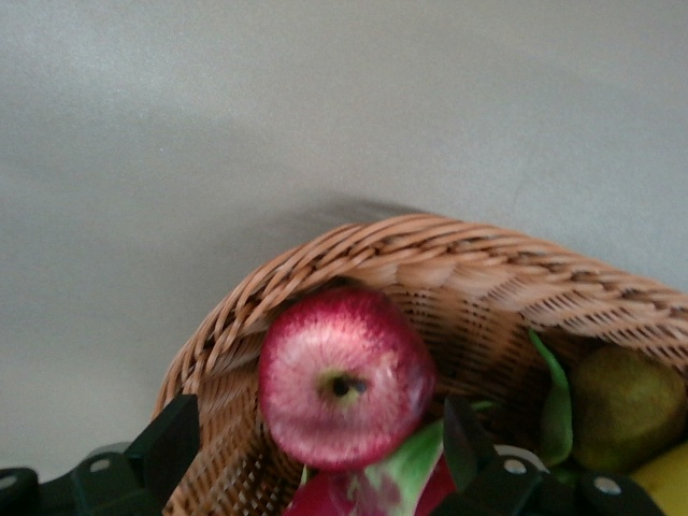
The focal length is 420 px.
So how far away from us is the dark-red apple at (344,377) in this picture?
15.4 centimetres
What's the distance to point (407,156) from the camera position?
22.0 centimetres
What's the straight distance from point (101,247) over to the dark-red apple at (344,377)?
16.3 centimetres
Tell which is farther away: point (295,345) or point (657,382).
Point (657,382)
